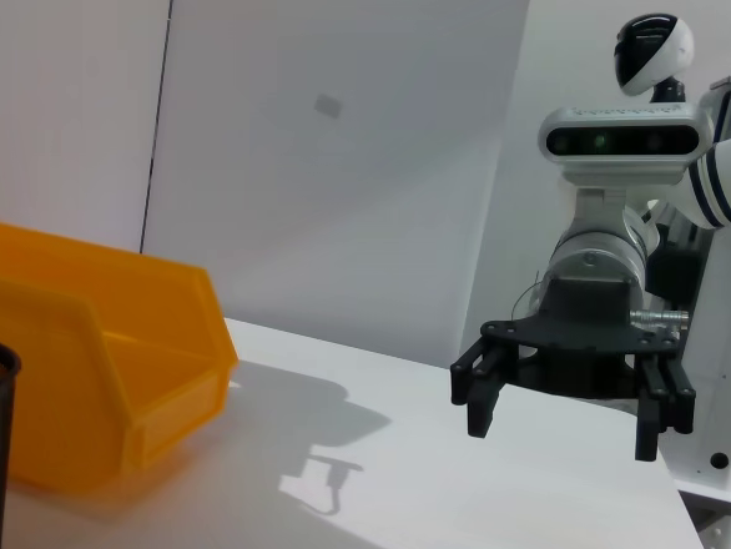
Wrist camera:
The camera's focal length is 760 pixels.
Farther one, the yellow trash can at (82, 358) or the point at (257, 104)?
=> point at (257, 104)
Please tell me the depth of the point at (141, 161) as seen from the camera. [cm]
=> 86.9
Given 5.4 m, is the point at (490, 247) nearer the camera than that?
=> Yes.
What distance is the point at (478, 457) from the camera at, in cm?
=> 60.5
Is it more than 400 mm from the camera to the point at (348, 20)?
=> Yes.
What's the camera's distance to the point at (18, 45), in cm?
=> 63.1
